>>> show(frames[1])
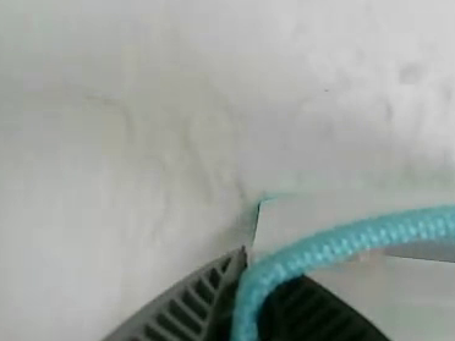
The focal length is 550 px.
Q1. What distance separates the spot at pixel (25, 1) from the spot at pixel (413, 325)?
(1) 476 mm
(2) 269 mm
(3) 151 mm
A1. 2

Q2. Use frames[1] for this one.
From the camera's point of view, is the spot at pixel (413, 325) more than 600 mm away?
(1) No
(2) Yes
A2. 1

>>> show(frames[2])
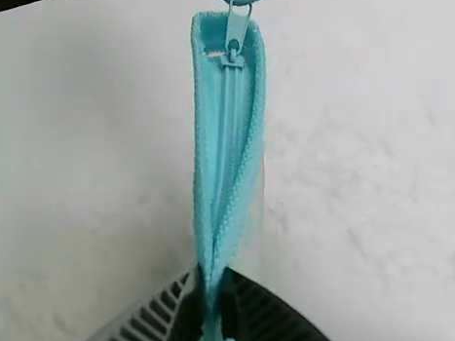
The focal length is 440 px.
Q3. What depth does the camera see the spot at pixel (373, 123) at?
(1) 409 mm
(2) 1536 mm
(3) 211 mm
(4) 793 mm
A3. 1

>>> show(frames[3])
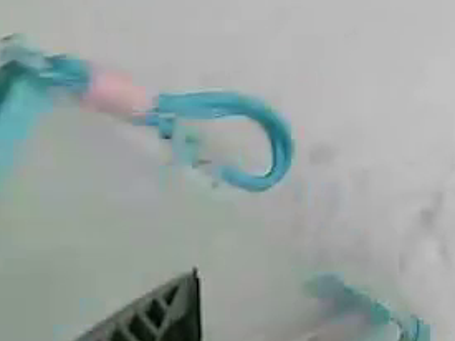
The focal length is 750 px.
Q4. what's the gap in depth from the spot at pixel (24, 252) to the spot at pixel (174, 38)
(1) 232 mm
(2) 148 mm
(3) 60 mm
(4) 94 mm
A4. 3

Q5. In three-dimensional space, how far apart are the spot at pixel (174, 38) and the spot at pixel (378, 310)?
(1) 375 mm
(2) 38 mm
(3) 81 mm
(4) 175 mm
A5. 4

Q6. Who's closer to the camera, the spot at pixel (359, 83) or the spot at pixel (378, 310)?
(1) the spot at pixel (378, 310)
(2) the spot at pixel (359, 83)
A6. 1

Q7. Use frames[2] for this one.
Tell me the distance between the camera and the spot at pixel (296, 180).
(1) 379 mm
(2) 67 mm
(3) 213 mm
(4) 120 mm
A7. 1

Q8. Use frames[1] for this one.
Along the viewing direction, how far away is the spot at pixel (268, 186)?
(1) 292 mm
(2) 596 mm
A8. 1

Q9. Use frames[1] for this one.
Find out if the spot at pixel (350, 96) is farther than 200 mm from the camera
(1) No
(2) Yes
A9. 2

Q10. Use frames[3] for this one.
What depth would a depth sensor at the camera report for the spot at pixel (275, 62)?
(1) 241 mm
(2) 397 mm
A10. 2

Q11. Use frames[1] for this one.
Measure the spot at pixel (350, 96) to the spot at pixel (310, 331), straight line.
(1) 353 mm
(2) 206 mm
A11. 2

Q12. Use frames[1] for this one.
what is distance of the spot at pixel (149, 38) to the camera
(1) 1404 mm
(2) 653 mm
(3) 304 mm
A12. 3

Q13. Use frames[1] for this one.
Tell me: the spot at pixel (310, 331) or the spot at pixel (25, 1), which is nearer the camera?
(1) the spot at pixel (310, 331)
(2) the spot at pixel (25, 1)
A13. 1

